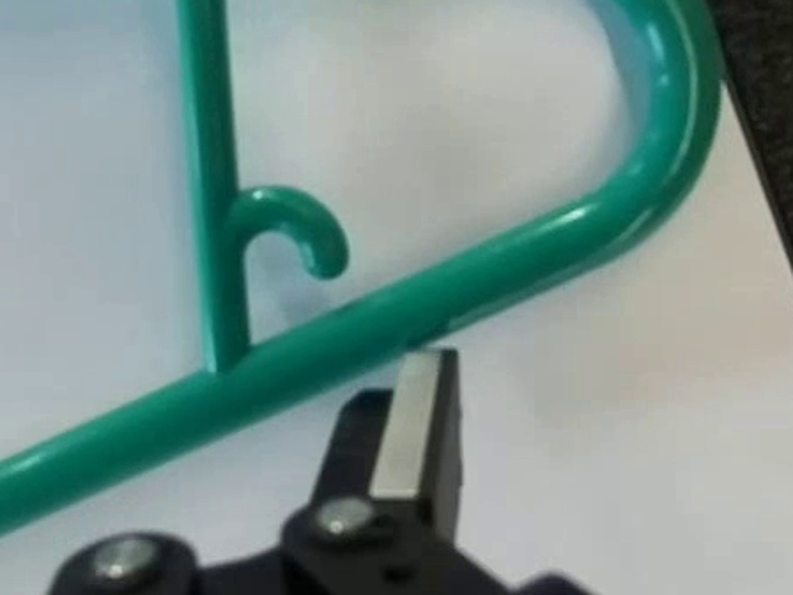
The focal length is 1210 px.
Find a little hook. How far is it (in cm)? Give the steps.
Location: (285, 209)
Edges: (232, 204), (350, 251)
Apparent size = √((350 − 232)² + (251 − 204)²) = 127 px
Real size ≈ 1.6 cm
Distance = focal length × real size ÷ apparent size = 1210 × 1.6 ÷ 127 = 15.2 cm
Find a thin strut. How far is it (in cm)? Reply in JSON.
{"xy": [207, 121], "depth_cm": 14.6}
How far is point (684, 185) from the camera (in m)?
0.149
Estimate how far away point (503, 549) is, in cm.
16.5
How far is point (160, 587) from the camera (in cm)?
10.5
